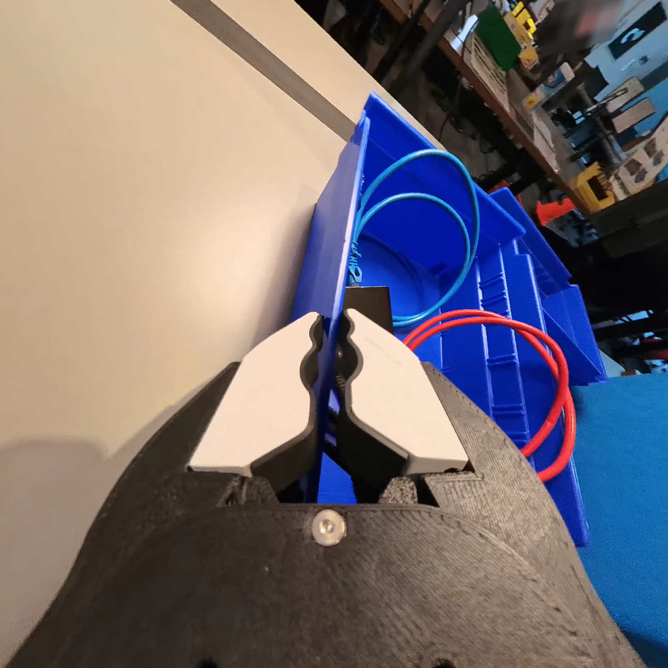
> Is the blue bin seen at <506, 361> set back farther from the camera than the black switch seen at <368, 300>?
yes
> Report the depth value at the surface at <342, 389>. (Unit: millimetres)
171 mm
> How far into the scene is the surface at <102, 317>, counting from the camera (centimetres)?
16.4 cm
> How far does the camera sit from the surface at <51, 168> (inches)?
6.8 in
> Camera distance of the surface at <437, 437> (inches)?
2.8 in
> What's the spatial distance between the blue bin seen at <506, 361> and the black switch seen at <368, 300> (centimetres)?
15.7 cm
